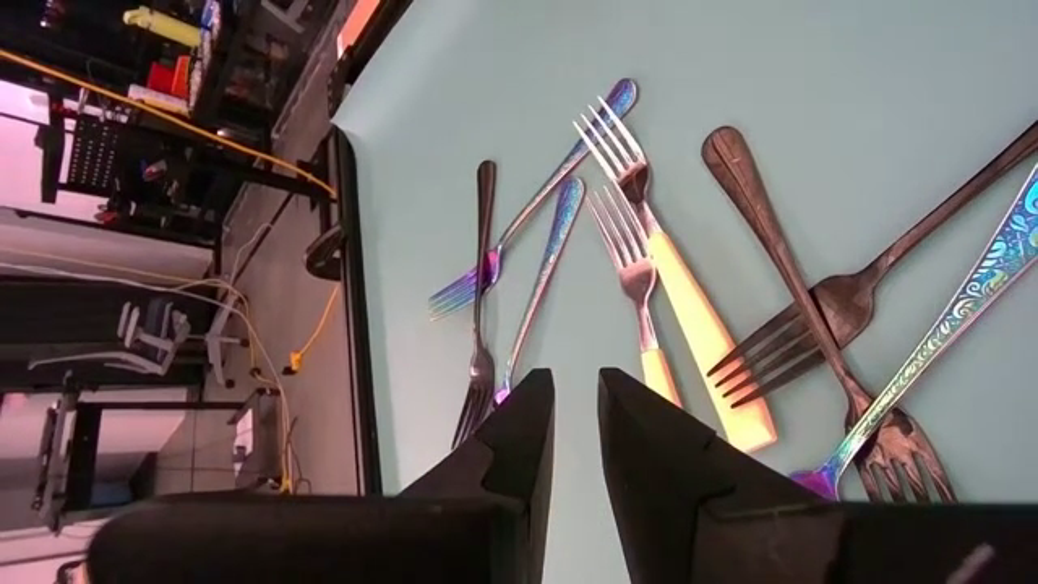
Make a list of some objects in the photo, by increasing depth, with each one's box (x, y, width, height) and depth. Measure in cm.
1. iridescent rainbow fork: [791, 165, 247, 335]; 16.8 cm
2. iridescent rainbow fork: [495, 177, 89, 227]; 31.9 cm
3. iridescent rainbow fork: [428, 78, 209, 242]; 38.9 cm
4. yellow bottle: [123, 6, 78, 43]; 200.8 cm
5. office chair: [28, 298, 162, 77]; 332.5 cm

